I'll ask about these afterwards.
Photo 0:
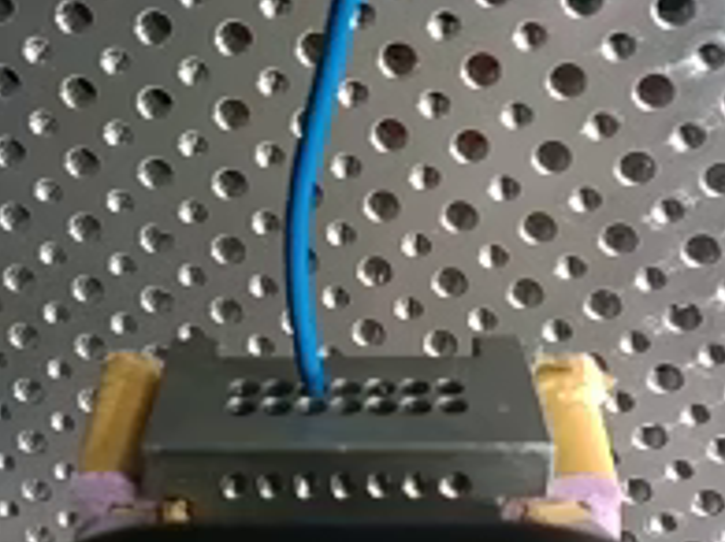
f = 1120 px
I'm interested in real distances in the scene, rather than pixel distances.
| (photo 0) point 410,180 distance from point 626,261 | 2 inches |
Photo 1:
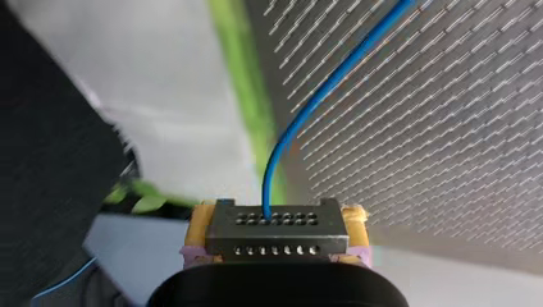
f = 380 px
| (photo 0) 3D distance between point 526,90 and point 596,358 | 3 inches |
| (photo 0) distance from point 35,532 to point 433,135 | 8 inches |
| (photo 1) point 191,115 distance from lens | 20 inches |
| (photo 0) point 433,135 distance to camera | 11 inches |
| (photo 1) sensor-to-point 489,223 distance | 17 inches |
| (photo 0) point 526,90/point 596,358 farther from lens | point 596,358 |
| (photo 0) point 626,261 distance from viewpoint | 11 inches |
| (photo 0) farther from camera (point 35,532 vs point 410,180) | point 35,532 |
